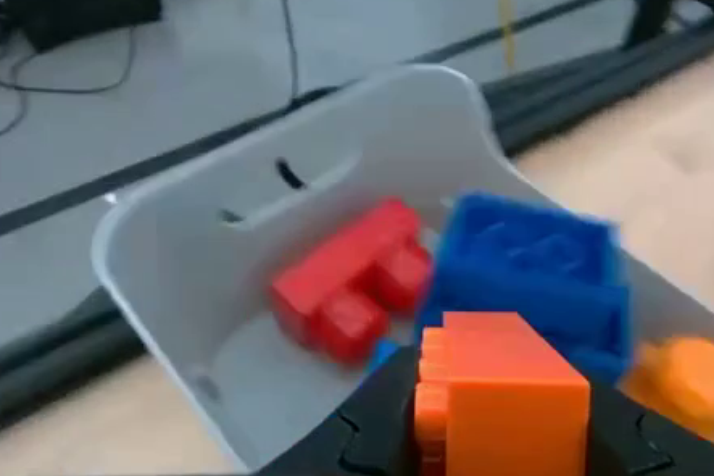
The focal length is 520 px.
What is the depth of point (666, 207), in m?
0.275
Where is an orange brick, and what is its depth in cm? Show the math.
Position in the image: (498, 410)
Edges: (415, 434), (587, 434)
Span in the image = 587 − 415 = 172 px
Physical span ≈ 2.4 cm
Depth = focal length × physical span ÷ span in the image = 520 × 2.4 ÷ 172 = 7.3 cm
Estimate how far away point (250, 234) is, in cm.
18.3
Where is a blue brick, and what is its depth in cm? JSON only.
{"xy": [532, 278], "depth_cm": 14.5}
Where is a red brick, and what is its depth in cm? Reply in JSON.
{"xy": [353, 279], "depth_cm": 19.3}
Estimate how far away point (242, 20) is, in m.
1.990
